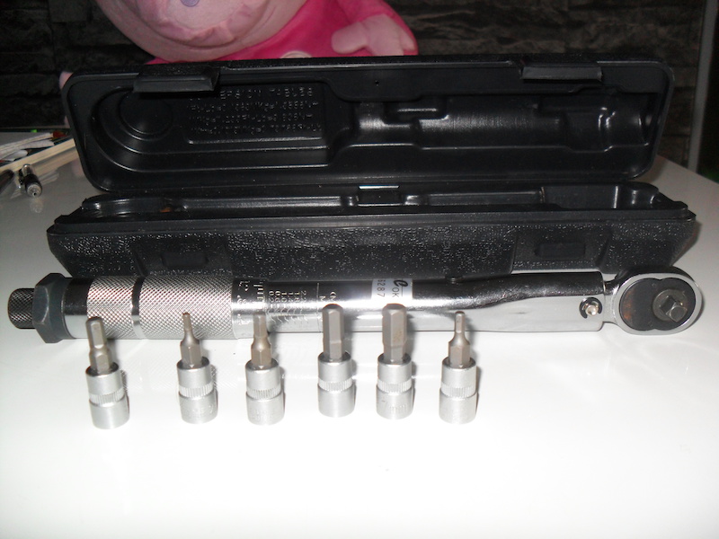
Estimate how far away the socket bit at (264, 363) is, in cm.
23.5
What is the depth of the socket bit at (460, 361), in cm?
23.3
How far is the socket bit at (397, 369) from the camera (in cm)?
23.6
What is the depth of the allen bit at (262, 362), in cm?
23.5
